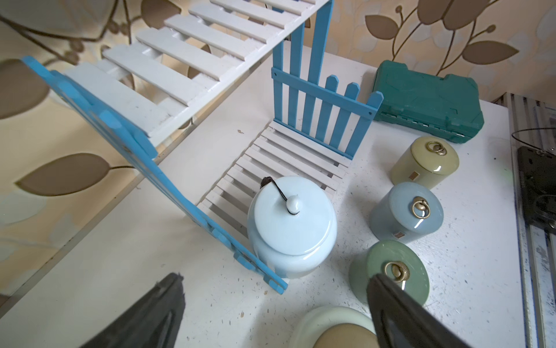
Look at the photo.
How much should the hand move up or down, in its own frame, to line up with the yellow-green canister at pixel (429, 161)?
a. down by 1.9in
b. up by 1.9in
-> a
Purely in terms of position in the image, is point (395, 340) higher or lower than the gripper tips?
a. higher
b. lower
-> b
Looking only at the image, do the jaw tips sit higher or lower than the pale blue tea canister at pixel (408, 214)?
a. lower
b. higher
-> a
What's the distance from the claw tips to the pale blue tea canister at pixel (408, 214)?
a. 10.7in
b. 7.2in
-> a
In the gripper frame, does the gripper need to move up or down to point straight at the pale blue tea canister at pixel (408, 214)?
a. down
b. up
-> a
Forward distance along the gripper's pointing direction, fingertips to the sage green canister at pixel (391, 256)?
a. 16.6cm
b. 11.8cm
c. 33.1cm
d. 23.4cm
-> b
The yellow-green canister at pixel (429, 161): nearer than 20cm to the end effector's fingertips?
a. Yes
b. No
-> b
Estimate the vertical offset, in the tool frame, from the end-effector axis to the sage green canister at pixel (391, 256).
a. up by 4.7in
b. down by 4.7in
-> b
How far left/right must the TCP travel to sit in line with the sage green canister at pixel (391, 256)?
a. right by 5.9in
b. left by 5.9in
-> a
